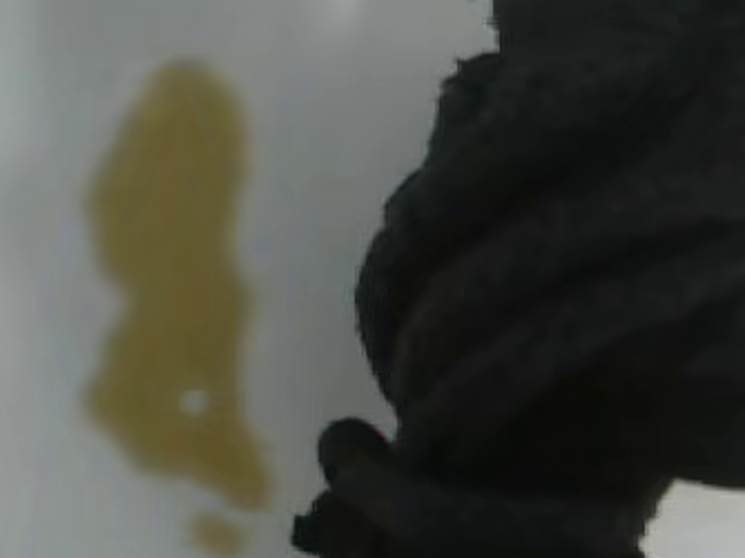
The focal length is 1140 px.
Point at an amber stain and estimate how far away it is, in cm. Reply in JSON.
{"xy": [163, 396], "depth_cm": 21.5}
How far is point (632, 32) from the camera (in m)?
0.113
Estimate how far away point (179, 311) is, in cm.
21.3
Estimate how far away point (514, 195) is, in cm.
11.8
